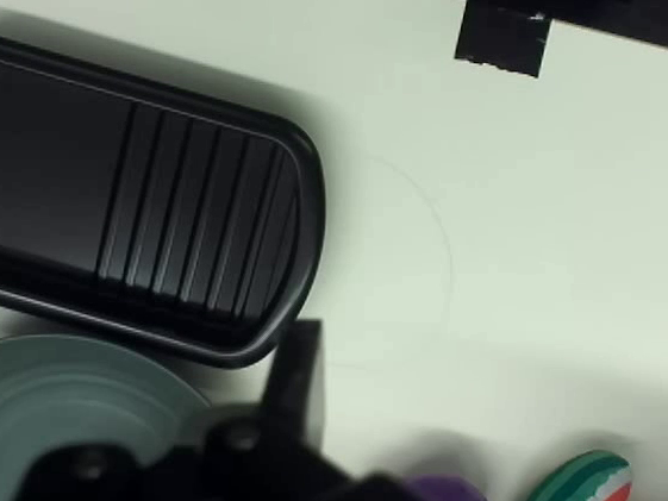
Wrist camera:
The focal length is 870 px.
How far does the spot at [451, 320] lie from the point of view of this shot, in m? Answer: 0.528 meters.
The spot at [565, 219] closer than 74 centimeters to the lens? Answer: Yes.
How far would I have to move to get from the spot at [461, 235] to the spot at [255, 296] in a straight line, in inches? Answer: 5.1 inches.
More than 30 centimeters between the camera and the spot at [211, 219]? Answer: Yes.
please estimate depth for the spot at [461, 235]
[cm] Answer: 51.8 centimeters.
